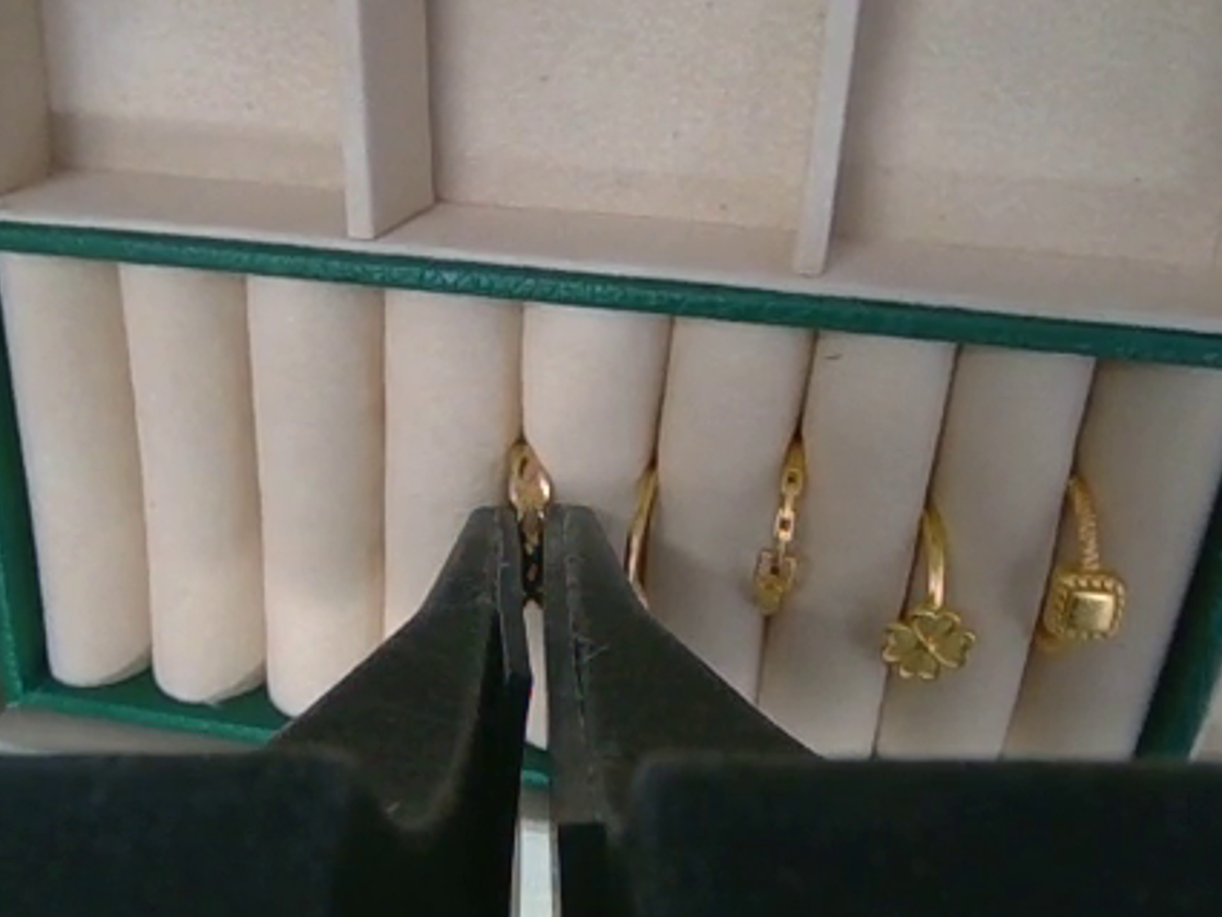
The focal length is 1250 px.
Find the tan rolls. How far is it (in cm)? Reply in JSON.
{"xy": [199, 527], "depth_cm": 15.7}
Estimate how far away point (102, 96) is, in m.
0.150
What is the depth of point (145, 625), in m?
0.166
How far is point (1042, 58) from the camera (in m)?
0.132
